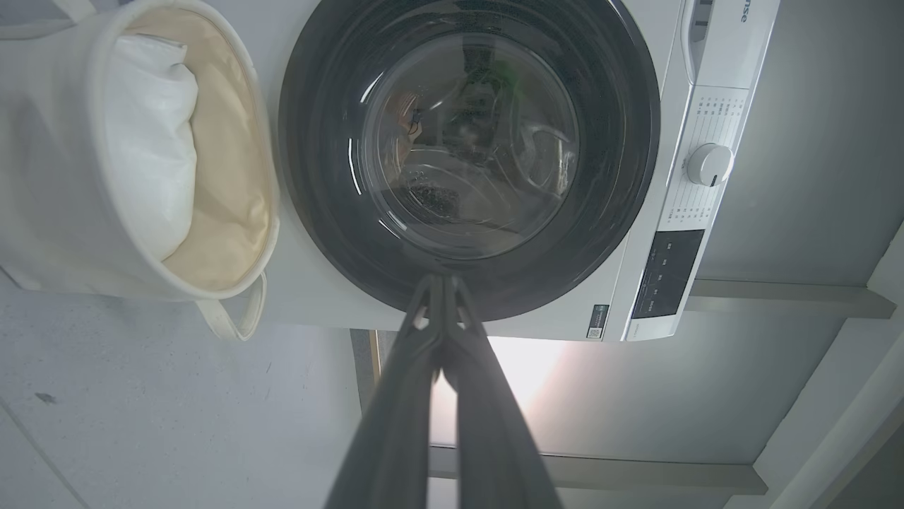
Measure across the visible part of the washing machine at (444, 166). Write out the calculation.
Actual span ≈ 60.5 cm
Edge pixels: (278, 164), (729, 171)
Span in the image = √((729 - 278)² + (171 - 164)²) = 451 px
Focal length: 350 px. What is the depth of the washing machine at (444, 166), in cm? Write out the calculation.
Depth = focal length · actual span / span in the image = 350 · 60.5 / 451 = 47.0 cm
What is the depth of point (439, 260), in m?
0.523
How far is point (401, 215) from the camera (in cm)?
54.3
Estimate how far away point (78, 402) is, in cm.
43.8
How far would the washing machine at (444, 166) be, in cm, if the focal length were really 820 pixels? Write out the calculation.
Depth = focal length · actual span / span in the image = 820 · 60.5 / 451 = 110.0 cm
